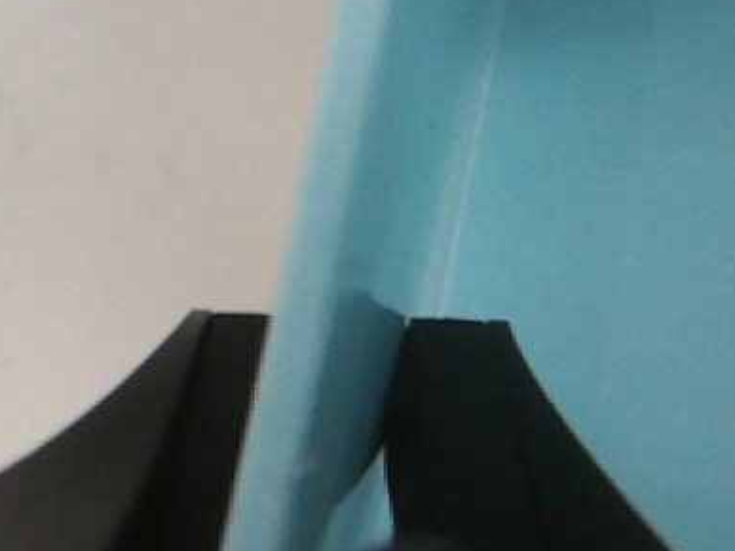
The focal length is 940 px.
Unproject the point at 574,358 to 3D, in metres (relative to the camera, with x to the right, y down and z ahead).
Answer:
(0.041, 0.016, 0.192)

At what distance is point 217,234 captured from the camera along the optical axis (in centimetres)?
23.6

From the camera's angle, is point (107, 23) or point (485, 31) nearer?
point (485, 31)

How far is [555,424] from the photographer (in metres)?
0.096

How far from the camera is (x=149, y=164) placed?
23.3 cm

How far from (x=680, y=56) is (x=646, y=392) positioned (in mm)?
66

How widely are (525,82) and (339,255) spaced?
0.366 ft

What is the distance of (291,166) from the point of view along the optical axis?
0.766ft

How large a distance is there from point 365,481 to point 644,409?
0.093 meters

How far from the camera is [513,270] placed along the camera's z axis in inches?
7.55

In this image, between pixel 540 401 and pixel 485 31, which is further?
pixel 485 31

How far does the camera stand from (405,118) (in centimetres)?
12.2

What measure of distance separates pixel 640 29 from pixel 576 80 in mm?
16

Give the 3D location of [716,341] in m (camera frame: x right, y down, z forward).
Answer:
(0.067, 0.012, 0.186)

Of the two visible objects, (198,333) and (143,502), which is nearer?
(143,502)

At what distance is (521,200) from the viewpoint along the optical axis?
190 mm

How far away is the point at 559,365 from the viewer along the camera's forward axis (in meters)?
0.193

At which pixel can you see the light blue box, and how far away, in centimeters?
(696, 145), 18.4 centimeters
